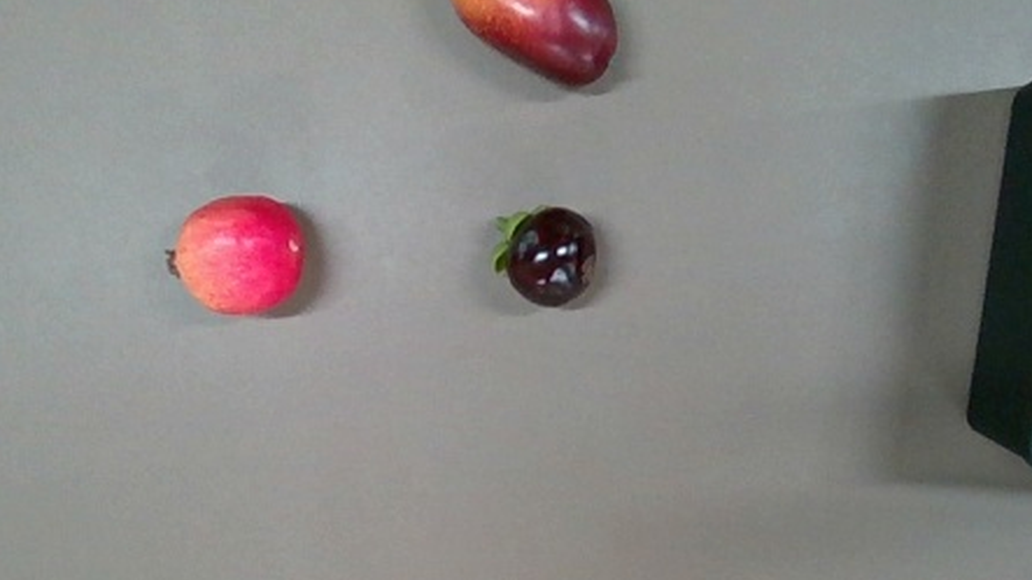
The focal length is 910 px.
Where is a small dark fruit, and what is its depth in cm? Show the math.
Position in the image: (546, 252)
Opposite edges: (495, 257), (595, 257)
Apparent size = 595 − 495 = 100 px
True size ≈ 6.3 cm
Distance from the camera = focal length × true size ÷ apparent size = 910 × 6.3 ÷ 100 = 57.3 cm
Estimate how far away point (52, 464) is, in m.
0.65
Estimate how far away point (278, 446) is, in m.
0.64
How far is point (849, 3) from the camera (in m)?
0.56
